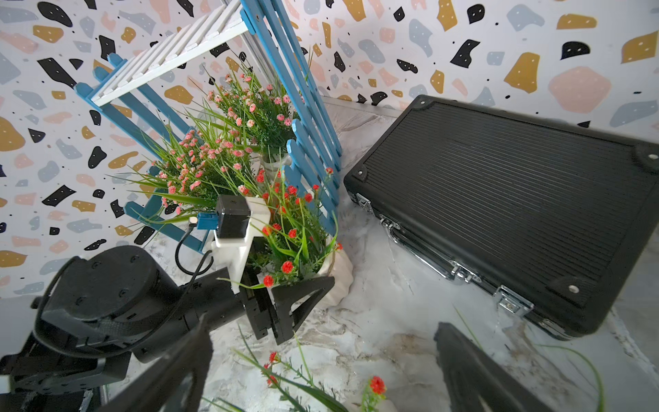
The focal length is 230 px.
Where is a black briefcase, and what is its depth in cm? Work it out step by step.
Position in the image: (518, 201)
Opposite edges: (457, 281), (544, 120)
Apparent size = √((544 - 457)² + (281 - 120)²) = 183 px
Actual size ≈ 21.5 cm
Distance = focal length × actual size / apparent size = 230 × 21.5 / 183 = 27.0 cm
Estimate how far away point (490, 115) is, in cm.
31.8
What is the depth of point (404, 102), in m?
0.49
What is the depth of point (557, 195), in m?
0.24
